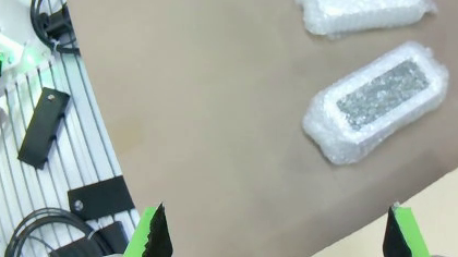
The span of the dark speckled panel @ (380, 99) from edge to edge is 3.9 cm.
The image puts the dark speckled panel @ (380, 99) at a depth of 42.1 cm.
